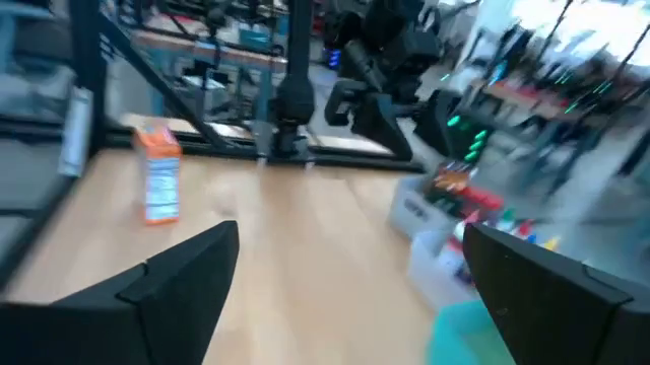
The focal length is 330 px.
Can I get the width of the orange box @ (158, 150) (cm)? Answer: 4.5 centimeters
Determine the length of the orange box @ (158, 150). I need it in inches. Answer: 5.5 inches
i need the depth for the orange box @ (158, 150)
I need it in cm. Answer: 41.9 centimeters
